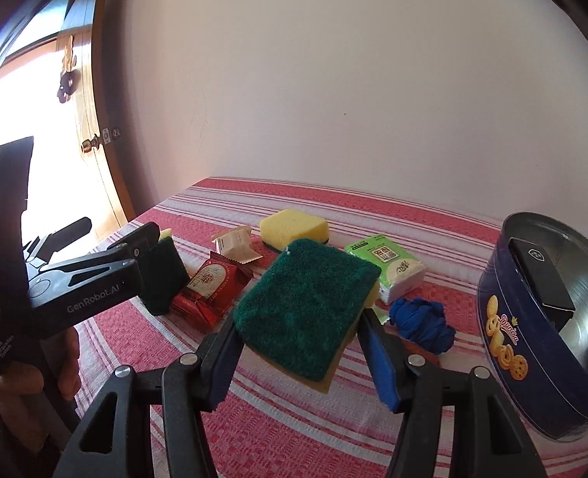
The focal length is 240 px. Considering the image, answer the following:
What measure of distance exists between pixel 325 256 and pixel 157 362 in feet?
0.527

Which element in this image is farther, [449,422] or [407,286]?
[407,286]

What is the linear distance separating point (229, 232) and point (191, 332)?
0.424 feet

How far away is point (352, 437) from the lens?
101mm

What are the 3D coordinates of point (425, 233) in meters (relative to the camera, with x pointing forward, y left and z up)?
(0.276, -0.171, 0.008)

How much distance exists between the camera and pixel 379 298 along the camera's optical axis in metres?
0.190

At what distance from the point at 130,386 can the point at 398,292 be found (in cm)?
19.3

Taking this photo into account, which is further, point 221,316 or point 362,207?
point 362,207

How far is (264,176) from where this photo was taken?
509 mm

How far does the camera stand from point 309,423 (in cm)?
11.2

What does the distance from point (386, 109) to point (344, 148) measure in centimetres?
10.5

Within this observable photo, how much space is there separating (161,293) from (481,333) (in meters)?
0.283

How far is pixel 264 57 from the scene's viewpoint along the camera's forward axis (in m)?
0.354

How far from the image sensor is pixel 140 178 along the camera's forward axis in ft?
2.598

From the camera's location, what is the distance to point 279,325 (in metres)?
0.097

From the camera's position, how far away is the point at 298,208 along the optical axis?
0.364m

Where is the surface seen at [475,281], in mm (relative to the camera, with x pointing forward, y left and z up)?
(194, -191, -42)

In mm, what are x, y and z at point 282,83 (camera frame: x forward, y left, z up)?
(372, 22, 288)

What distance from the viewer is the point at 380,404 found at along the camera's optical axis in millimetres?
117

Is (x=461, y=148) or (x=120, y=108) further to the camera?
(x=120, y=108)

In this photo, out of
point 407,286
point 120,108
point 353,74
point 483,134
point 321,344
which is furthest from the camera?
point 120,108

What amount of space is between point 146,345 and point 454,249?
0.348 meters

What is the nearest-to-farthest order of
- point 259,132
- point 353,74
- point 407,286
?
point 407,286
point 353,74
point 259,132
